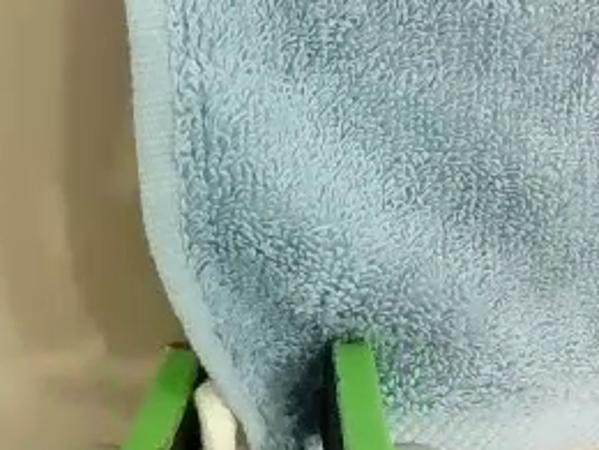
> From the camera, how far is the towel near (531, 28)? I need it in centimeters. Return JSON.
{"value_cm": 13.7}
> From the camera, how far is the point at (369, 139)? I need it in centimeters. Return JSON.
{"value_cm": 13.7}
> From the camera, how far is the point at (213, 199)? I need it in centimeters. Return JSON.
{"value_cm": 13.1}
